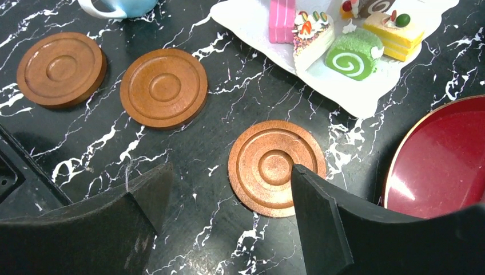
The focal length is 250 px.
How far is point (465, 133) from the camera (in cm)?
29.3
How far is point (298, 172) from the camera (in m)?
0.128
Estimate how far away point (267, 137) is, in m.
0.289
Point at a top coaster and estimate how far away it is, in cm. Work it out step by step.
Position in the image: (164, 83)
Opposite edges: (120, 88), (207, 88)
Size in the image = 207 − 120 = 87 px
True size ≈ 10.8 cm
Distance from the camera = focal length × true size ÷ size in the image = 250 × 10.8 ÷ 87 = 31.0 cm
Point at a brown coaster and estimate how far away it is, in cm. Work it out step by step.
Position in the image: (275, 144)
Opposite edges: (244, 203), (304, 129)
Size in the image = √((304 − 244)² + (203 − 129)²) = 95 px
True size ≈ 10.8 cm
Distance from the camera = focal length × true size ÷ size in the image = 250 × 10.8 ÷ 95 = 28.4 cm
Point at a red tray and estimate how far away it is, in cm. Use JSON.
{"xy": [435, 183], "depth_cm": 27.6}
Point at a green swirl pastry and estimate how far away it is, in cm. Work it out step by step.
Position in the image: (356, 51)
Opposite edges: (334, 42), (377, 63)
Size in the image = √((377 − 334)² + (63 − 42)²) = 48 px
True size ≈ 5.4 cm
Distance from the camera = focal length × true size ÷ size in the image = 250 × 5.4 ÷ 48 = 28.1 cm
